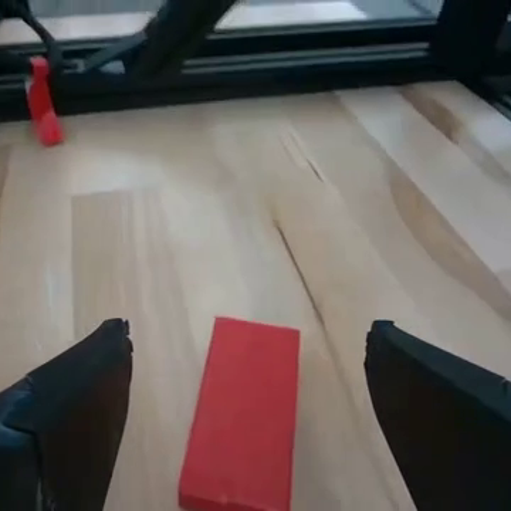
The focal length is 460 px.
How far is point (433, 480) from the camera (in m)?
0.08
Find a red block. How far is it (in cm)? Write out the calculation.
Position in the image: (224, 440)
Edge pixels: (196, 413), (294, 419)
Apparent span = √((294 − 196)² + (419 − 413)²) = 98 px
True span ≈ 2.9 cm
Distance = focal length × true span ÷ apparent span = 460 × 2.9 ÷ 98 = 13.6 cm
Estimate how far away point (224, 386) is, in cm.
14.5
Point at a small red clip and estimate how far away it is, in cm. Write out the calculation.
Position in the image: (48, 128)
Edge pixels: (33, 59), (51, 145)
Apparent span = √((51 − 33)² + (145 − 59)²) = 88 px
True span ≈ 4.7 cm
Distance = focal length × true span ÷ apparent span = 460 × 4.7 ÷ 88 = 24.6 cm
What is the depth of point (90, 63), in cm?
27.9
